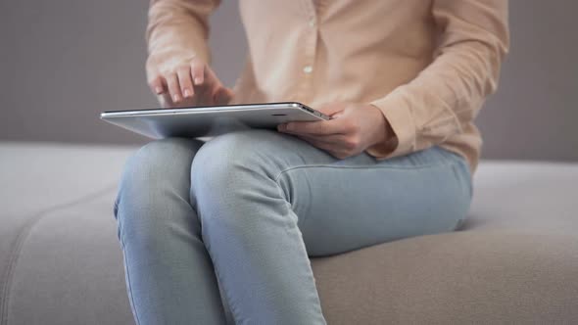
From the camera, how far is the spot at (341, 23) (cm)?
It's 156.5 cm away.
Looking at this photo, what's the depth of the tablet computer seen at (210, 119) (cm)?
Around 127.9 cm.
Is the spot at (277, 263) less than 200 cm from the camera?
Yes
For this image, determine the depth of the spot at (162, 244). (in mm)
Somewhere near 1209 mm.
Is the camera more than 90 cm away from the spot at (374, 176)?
Yes
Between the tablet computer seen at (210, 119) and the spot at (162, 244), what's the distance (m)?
My estimate is 0.179 m.
